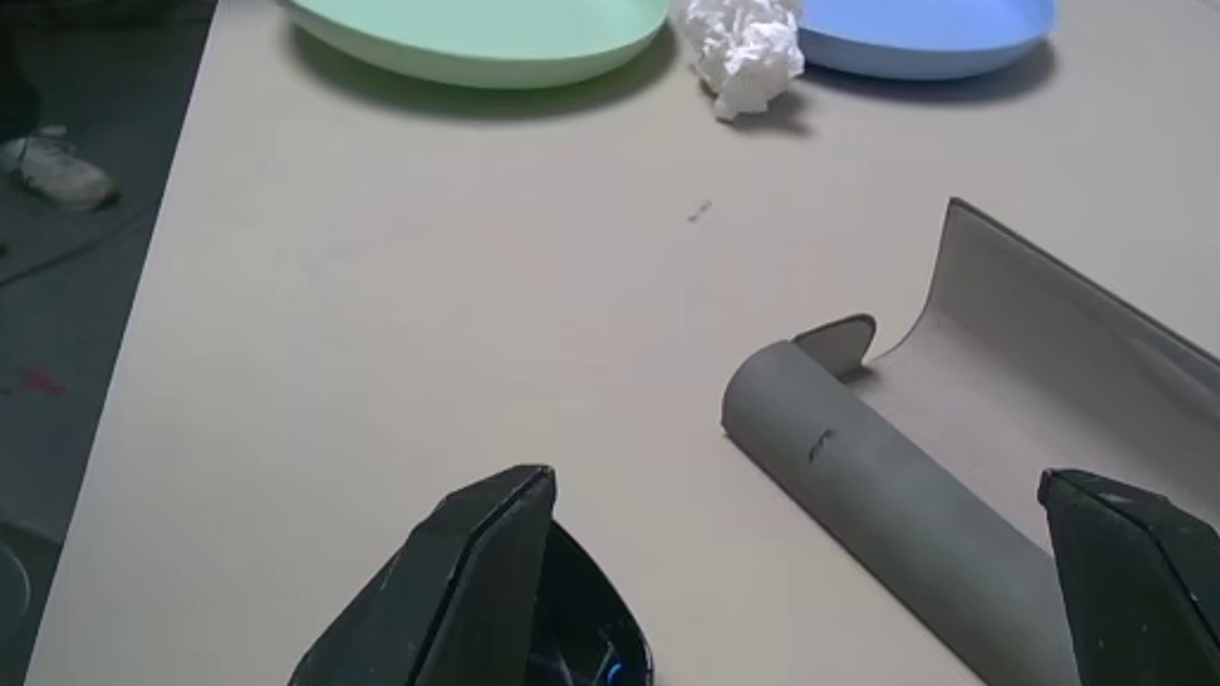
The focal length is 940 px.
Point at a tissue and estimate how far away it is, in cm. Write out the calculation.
Position in the image: (741, 32)
Endpoints: (694, 63), (796, 30)
Size in pixels = √((796 - 694)² + (63 - 30)²) = 107 px
True size ≈ 4.5 cm
Distance from the camera = focal length × true size / size in pixels = 940 × 4.5 / 107 = 39.5 cm
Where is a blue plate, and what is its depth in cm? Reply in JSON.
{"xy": [905, 3], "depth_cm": 51.4}
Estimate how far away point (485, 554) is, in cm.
10.3
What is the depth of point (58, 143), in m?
1.63
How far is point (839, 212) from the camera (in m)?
0.36
